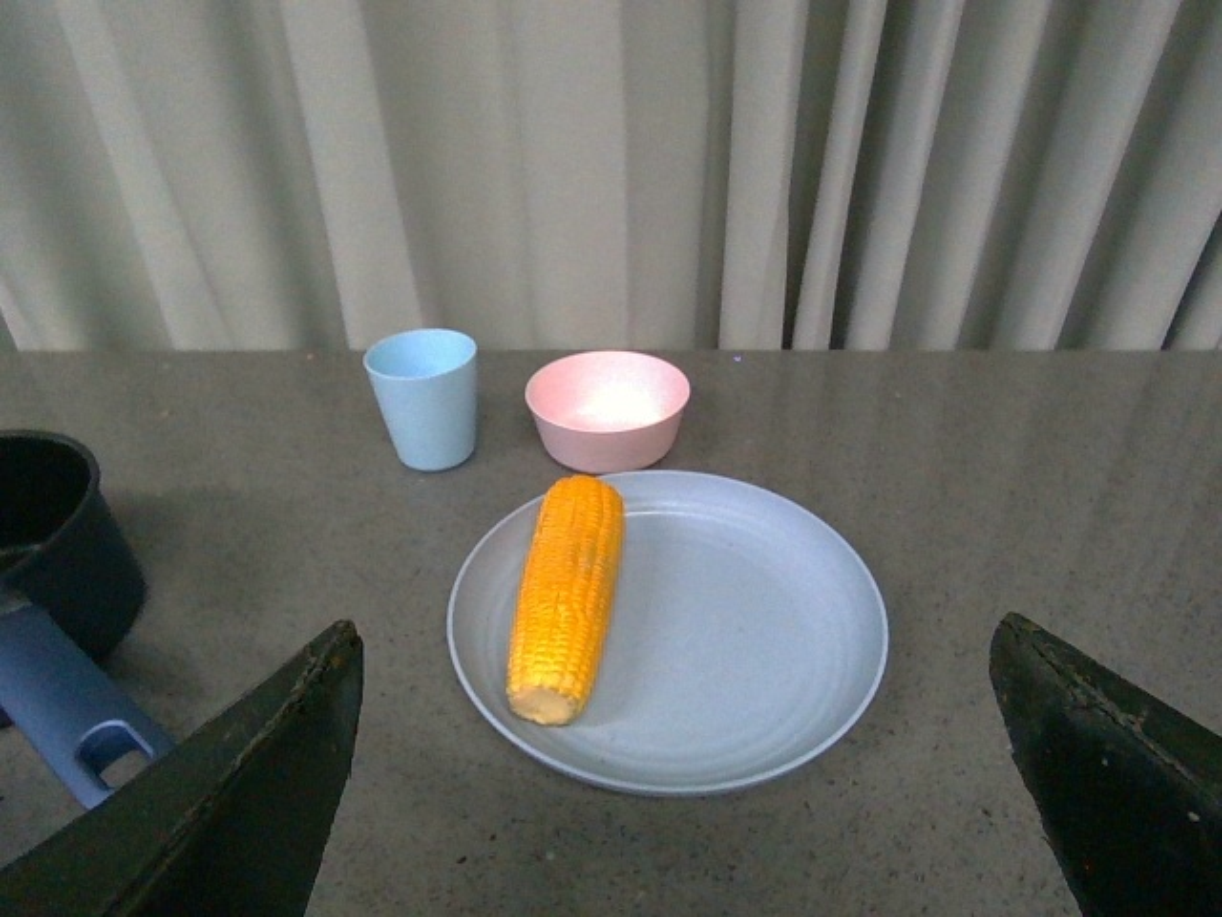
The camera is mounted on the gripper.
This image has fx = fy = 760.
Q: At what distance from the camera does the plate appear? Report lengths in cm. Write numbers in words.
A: Forty centimetres
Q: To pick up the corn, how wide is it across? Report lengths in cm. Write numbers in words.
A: Five centimetres
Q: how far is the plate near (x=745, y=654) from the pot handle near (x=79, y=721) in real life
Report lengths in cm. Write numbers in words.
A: Twenty-nine centimetres
